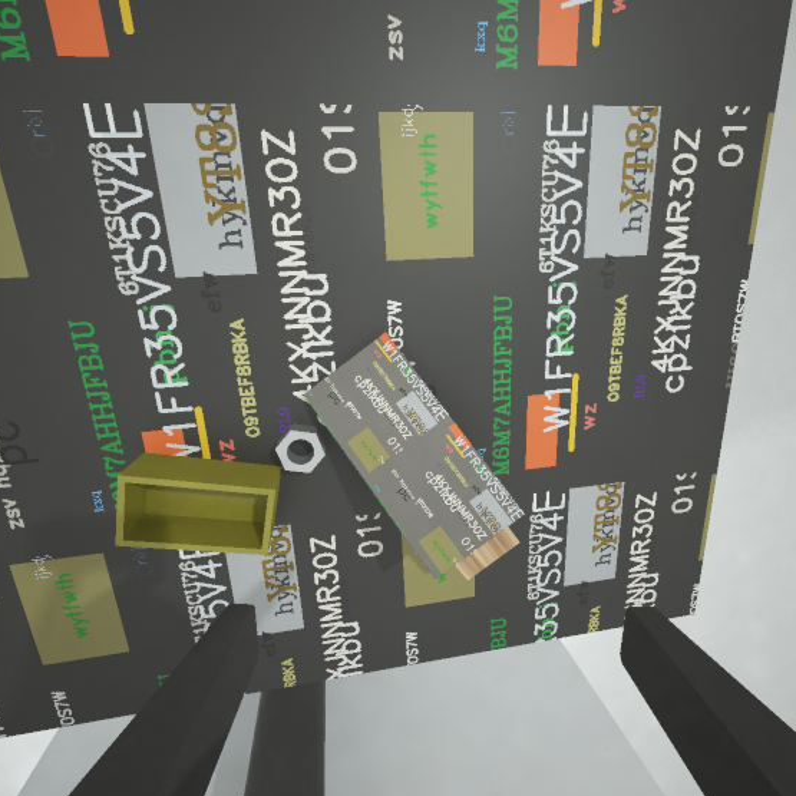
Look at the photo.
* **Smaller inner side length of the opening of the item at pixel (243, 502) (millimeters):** 43 millimeters
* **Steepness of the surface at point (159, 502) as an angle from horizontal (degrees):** 0°
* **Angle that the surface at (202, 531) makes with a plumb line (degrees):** 0°
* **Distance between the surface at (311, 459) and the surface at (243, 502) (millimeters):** 69 millimeters
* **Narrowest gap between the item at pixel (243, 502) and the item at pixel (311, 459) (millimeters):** 6 millimeters
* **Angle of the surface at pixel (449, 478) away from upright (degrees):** 66°
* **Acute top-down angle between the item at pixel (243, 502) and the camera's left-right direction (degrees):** 10°
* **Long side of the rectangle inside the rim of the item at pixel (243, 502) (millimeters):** 92 millimeters
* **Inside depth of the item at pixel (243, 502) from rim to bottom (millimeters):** 36 millimeters
